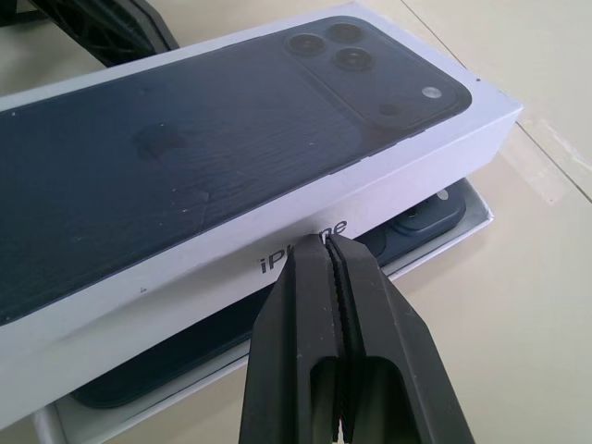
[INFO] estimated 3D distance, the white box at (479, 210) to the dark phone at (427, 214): 37 mm
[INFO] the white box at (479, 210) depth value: 176 mm
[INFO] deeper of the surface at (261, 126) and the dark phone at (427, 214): the dark phone at (427, 214)
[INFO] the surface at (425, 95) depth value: 120 mm
